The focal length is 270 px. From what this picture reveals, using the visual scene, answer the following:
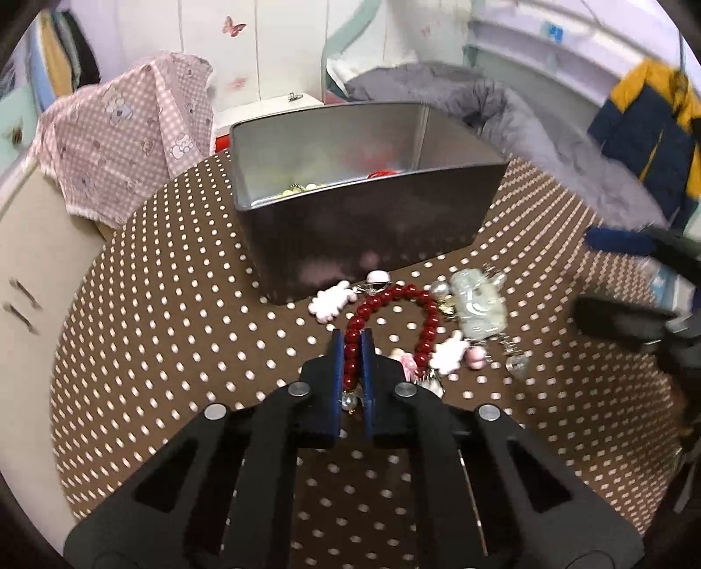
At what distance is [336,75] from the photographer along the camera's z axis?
1.185 metres

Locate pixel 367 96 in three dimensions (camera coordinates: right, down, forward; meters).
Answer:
(0.074, -0.823, 1.086)

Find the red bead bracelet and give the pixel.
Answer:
[386, 301]

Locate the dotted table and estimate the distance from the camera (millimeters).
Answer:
[175,342], 123 millimeters

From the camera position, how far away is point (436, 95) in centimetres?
95.8

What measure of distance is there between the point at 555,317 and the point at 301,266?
16.3 cm

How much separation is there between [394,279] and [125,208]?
0.951 m

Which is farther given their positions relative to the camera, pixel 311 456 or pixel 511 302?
pixel 511 302

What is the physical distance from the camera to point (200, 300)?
0.144 metres

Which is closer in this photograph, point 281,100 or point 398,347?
point 398,347

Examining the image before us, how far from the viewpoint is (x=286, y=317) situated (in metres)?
0.139

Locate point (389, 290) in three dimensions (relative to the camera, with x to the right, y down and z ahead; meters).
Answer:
(0.020, 0.010, 0.146)

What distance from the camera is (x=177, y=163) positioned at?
2.019 feet

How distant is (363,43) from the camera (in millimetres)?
1188

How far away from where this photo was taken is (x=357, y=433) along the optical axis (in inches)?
4.11

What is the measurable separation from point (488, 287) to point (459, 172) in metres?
0.067

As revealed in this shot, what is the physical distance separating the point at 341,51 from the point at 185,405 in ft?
5.617

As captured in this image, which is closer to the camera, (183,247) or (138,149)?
(183,247)

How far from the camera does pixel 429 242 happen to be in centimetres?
15.2
